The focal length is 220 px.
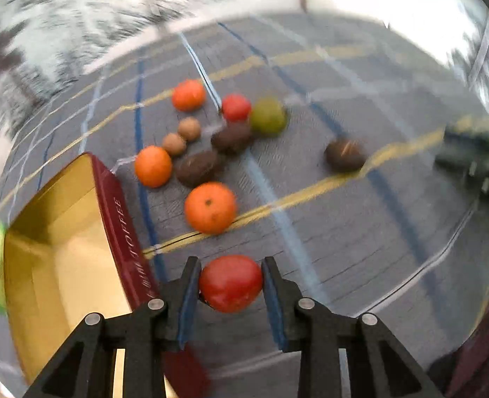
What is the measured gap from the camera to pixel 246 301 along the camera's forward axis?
0.318 feet

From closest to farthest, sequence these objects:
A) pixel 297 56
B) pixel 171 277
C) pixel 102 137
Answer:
pixel 171 277, pixel 102 137, pixel 297 56

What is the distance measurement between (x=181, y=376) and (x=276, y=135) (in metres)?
0.21

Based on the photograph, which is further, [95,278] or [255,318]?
[95,278]

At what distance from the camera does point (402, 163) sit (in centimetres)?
18.0

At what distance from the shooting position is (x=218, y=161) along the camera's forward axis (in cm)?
16.7

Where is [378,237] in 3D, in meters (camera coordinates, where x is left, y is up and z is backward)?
(-0.110, -0.030, -0.149)

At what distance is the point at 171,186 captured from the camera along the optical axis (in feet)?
0.63

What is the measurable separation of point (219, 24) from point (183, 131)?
42.9 cm

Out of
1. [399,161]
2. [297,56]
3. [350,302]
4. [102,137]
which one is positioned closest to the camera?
[350,302]

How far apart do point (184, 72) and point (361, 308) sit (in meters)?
0.38

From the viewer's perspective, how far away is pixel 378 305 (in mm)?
124

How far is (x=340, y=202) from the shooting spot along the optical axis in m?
0.17

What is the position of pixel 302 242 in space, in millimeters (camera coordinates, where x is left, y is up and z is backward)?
(-44, -32, -156)

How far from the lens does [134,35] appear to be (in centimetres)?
45.8

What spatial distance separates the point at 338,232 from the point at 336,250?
0.049ft

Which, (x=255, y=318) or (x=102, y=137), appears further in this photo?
(x=102, y=137)

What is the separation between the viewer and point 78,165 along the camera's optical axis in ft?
0.53

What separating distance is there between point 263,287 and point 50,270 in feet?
0.79

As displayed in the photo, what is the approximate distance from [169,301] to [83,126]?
35.0 cm

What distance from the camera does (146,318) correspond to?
62 millimetres

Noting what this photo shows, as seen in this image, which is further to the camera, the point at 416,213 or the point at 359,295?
the point at 416,213

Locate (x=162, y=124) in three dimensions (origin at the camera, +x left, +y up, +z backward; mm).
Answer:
(97, 91, -235)
